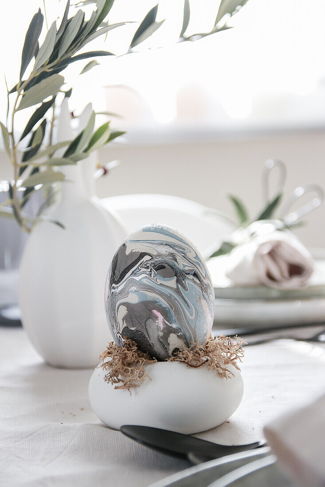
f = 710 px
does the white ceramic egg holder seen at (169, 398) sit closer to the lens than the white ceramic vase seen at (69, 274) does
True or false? true
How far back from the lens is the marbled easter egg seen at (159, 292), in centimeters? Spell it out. thirty-five centimetres
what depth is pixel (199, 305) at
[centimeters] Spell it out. thirty-six centimetres
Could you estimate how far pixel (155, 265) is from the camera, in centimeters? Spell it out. thirty-five centimetres
